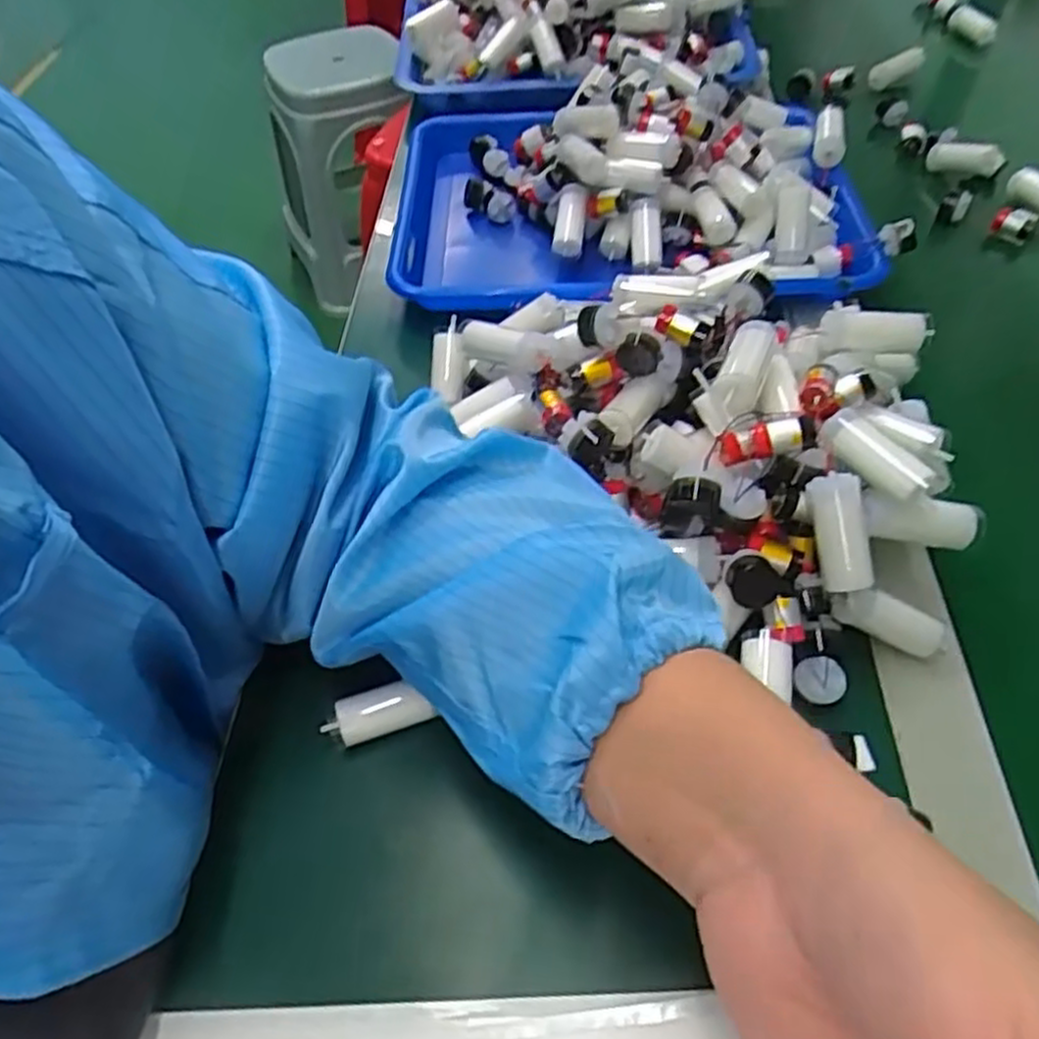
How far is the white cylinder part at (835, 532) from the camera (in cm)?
33.5
